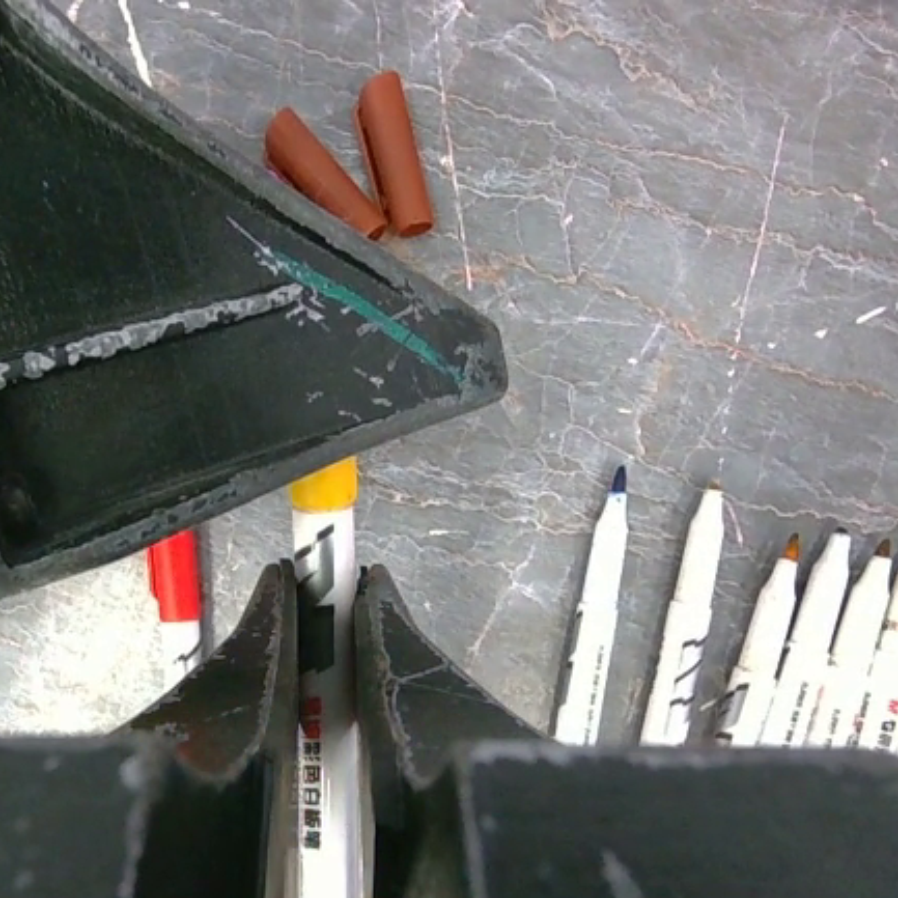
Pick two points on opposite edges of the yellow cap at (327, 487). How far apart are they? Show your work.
Physical span ≈ 1.1 cm
Opposite edges: (290, 497), (356, 480)
Span in the image = √((356 - 290)² + (497 - 480)²) = 68 px
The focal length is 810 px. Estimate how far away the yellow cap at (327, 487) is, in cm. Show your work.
Depth = focal length · physical span / span in the image = 810 · 1.1 / 68 = 13.1 cm
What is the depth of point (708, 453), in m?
0.208
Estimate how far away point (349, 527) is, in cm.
13.7
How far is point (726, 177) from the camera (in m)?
0.211
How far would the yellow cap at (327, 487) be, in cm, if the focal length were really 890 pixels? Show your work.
Depth = focal length · physical span / span in the image = 890 · 1.1 / 68 = 14.4 cm
